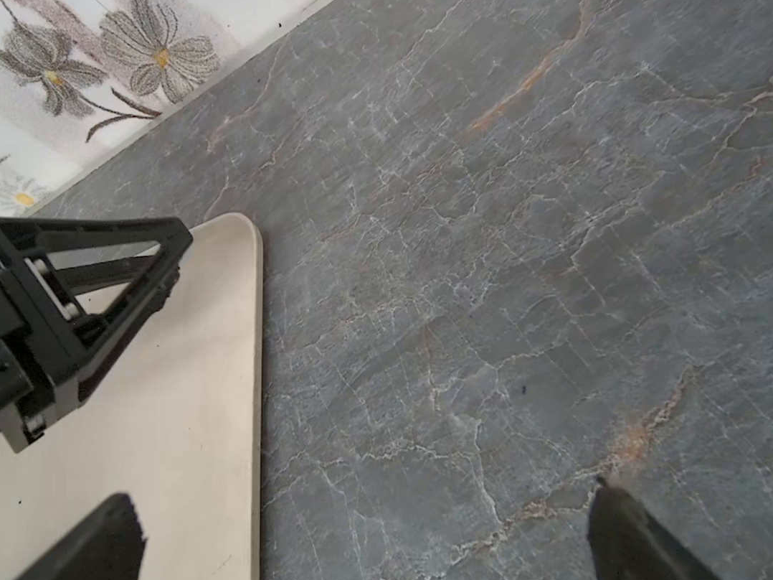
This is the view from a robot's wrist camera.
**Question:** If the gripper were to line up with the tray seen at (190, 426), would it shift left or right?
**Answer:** left

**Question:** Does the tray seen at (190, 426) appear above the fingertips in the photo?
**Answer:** yes

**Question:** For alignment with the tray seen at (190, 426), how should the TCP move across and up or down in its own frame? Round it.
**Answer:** left 11 cm, down 15 cm

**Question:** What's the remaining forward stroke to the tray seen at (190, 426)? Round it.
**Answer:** 17 cm

